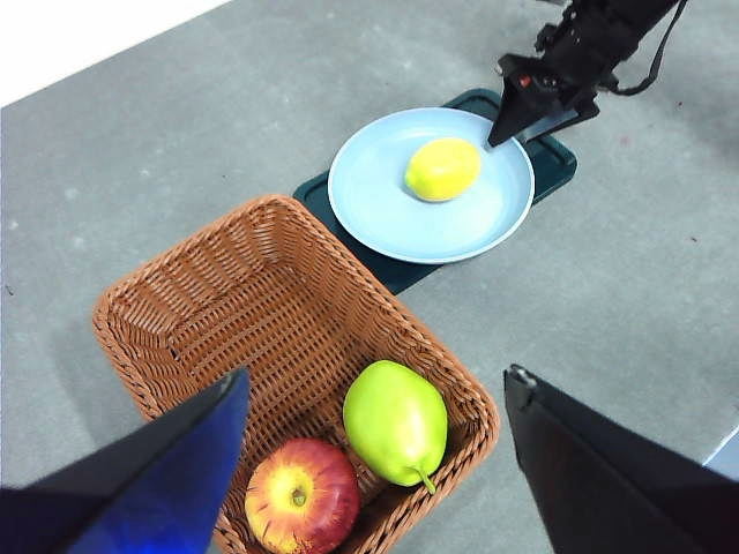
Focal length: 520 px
Forward gap along the approach axis between gripper tips and the green apple located at 394,409? No need to be exact. Say it as you would aloud. eighteen centimetres
What is the distance between the camera and the brown wicker basket located at 262,291? No need to be exact. Say it as you would aloud. forty-nine centimetres
What is the separation between the fingertips and the red apple located at 301,502? No need to be exact. Say it as you would aloud. twenty-three centimetres
How far is the lemon located at 445,166 from where the fingertips are? No need to be exact. Say it as you would aloud. thirty-nine centimetres
Is the robot's tool lined up with the plate located at 375,207, allowing 3.3 centimetres of error? no
How far ahead of the fingertips is the plate located at 375,207, measured along the gripper's pointing direction? No need to be exact. Say it as you would aloud. forty-one centimetres
You're looking through the wrist camera. How would you move to aim straight at the green apple located at 394,409? No need to be exact. Say it as you would aloud. right one centimetre and down thirteen centimetres
If I wanted my jaws lined up with the brown wicker basket located at 262,291, how far would I slide sideways? No need to be exact. Say it as you would aloud. left eleven centimetres
